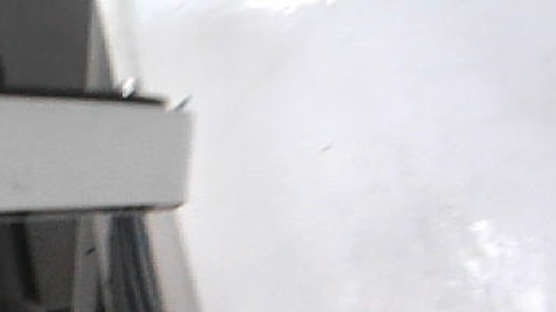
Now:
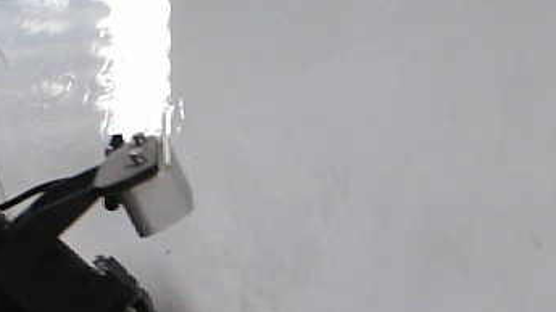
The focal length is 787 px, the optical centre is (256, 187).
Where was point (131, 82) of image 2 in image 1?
out of view
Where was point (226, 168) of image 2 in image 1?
[407, 47]
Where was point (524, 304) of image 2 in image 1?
out of view
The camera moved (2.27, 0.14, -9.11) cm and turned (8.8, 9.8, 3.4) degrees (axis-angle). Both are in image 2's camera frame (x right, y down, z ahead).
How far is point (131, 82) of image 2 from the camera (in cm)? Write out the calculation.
Same point in image 1: out of view, so can't triangulate
Depth ≈ 60.0 cm
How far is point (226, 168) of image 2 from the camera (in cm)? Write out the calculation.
Same point in image 1: (407, 47)
Lens distortion: small
Corrected for the turn = (407, 47) rotated by (-8.8, -9.8, -3.4) degrees = (264, 166)
Parallax in x = 264 − 226 = 38 px
Pixels from centre = 264 − 256 = 8 px
Depth = (focal length × move right − pixels from centre × move ahead) / parallax = (787 × 2.27 − 8 × (-9.11)) / 38 = (1786.49 − (-72.88)) / 38 = 1859.37 / 38 = 48.9 cm
